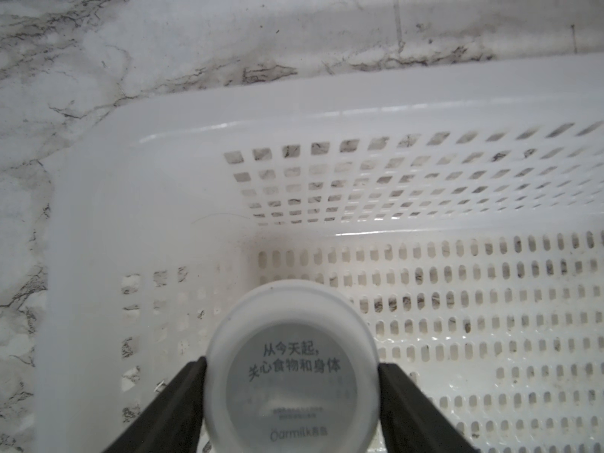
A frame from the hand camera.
What's the horizontal offset of the white basket at (443, 191) from the tool tip in this view?
Answer:
Right 3.0 in
How far off is the white basket at (443, 191) from whoever took this picture?
Answer:
5.0 in
For pointing straight at the white basket at (443, 191), is the needed shift up or down in the camera frame?
Answer:
Up
